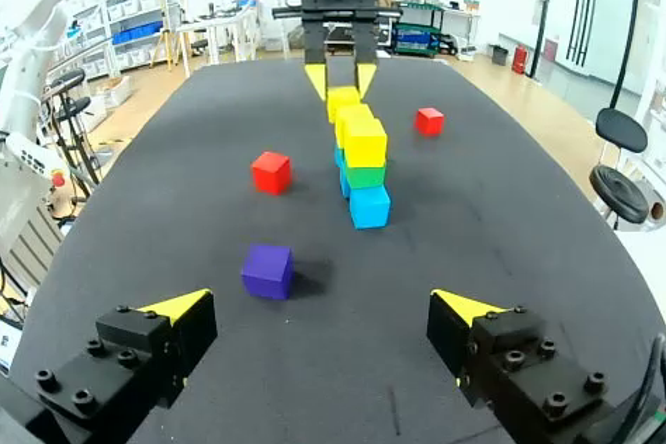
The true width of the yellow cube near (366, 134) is 3.3 centimetres.
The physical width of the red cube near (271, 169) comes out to 3.9 centimetres.
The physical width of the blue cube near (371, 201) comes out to 3.5 centimetres.
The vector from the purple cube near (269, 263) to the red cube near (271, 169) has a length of 11.4 centimetres.
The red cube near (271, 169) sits 29.0 centimetres from the camera.
